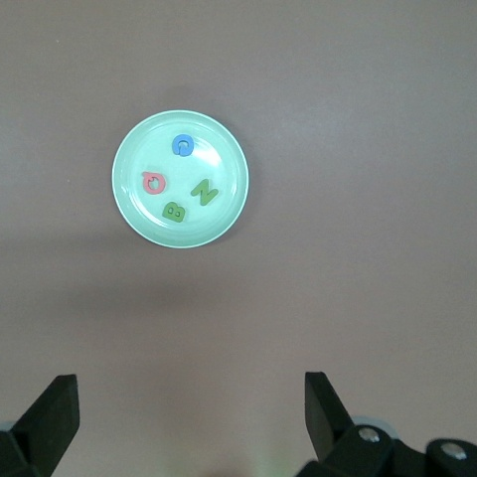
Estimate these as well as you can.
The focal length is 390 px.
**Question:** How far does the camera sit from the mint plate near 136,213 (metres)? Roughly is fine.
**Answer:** Roughly 0.58 metres.

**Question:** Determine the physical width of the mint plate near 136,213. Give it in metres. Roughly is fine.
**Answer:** Roughly 0.20 metres.

